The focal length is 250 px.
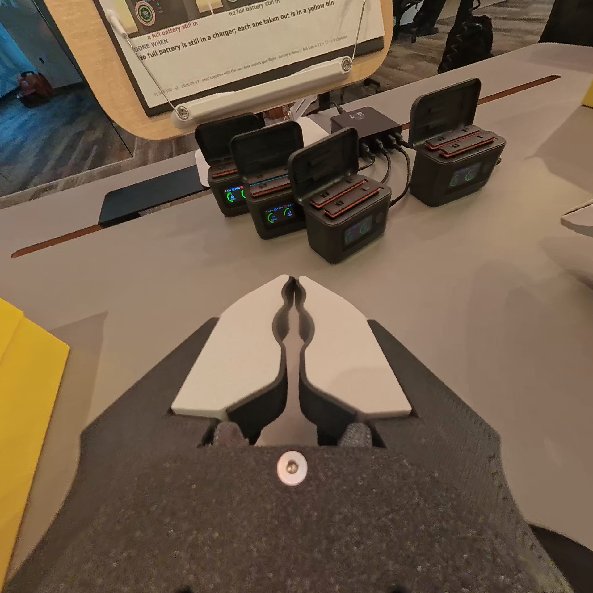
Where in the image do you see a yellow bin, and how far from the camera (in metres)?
(29, 385), 0.186 metres

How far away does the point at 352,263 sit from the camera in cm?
24.6

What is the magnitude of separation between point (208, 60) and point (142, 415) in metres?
0.347

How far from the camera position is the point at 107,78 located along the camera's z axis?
25.2 cm

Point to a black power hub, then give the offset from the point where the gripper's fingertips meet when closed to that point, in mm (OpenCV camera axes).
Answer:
(365, 123), offset (104, -247, 226)

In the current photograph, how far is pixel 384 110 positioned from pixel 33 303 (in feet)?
1.963

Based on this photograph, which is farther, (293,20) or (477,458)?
(293,20)

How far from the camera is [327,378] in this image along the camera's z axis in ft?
0.236

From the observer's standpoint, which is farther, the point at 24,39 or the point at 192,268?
the point at 24,39

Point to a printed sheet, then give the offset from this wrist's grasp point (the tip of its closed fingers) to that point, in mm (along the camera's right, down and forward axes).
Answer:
(244, 57), offset (-55, -247, 124)

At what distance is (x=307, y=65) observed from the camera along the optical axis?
0.282 m

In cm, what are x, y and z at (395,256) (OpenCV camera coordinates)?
(9.7, -3.9, 24.4)

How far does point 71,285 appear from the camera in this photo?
0.952 ft

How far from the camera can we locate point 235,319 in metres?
0.094

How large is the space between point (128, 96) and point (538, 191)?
446 mm

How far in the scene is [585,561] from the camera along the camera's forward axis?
0.108 metres

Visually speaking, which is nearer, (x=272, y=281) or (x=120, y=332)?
(x=272, y=281)

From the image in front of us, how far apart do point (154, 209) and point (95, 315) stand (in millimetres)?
195

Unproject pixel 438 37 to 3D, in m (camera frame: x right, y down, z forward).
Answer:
(1.862, -3.401, 3.272)

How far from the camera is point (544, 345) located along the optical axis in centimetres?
17.4
